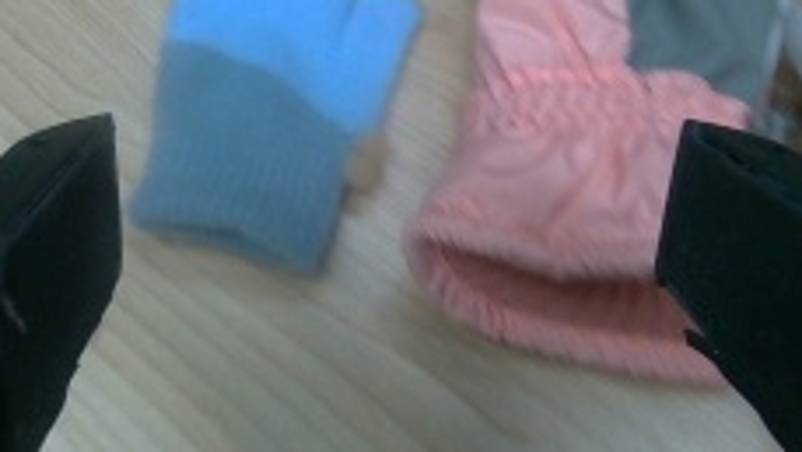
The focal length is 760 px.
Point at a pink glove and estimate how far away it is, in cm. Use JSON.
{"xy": [534, 233], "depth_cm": 17.1}
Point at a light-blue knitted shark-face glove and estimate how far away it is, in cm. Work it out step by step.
Location: (292, 33)
Edges: (161, 48), (383, 111)
Apparent span = √((383 - 161)² + (111 - 48)²) = 231 px
Actual span ≈ 7.2 cm
Distance = focal length × actual span / apparent span = 760 × 7.2 / 231 = 23.7 cm
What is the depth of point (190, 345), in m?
0.202
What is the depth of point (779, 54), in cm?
20.7
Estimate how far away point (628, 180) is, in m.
0.175
